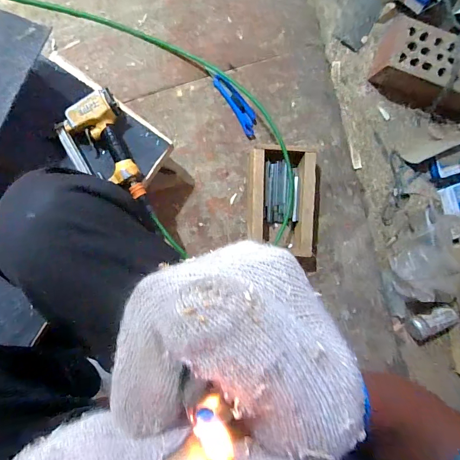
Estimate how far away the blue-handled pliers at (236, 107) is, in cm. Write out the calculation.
Opposite edges: (214, 74), (255, 137)
Physical span across the view ≈ 17.0 cm
Span in pixels = sqrt((255 - 214)^2 + (137 - 74)^2) = 75 px
Focal length ≈ 330 px
Depth = focal length * physical span / span in pixels = 330 * 17.0 / 75 = 74.8 cm
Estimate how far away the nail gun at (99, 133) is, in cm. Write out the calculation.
Opposite edges: (104, 88), (144, 202)
Physical span across the view ≈ 22.4 cm
Span in pixels = sqrt((144 - 104)^2 + (202 - 88)^2) = 121 px
Depth = focal length * physical span / span in pixels = 330 * 22.4 / 121 = 61.1 cm
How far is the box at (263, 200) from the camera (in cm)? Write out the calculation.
Opposite edges: (309, 150), (305, 268)
Physical span across the view ≈ 26.6 cm
Span in pixels = sqrt((309 - 305)^2 + (268 - 150)^2) = 118 px
Depth = focal length * physical span / span in pixels = 330 * 26.6 / 118 = 74.4 cm
